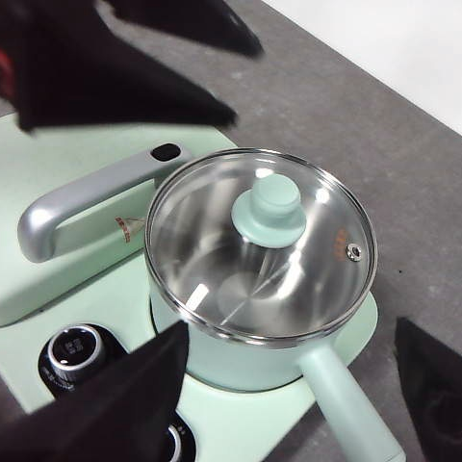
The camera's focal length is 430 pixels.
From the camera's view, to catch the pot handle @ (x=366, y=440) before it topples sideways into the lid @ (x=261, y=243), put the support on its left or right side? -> left
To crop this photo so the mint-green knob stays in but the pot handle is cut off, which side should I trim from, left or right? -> right
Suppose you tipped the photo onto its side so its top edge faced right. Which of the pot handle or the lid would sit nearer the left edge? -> the pot handle
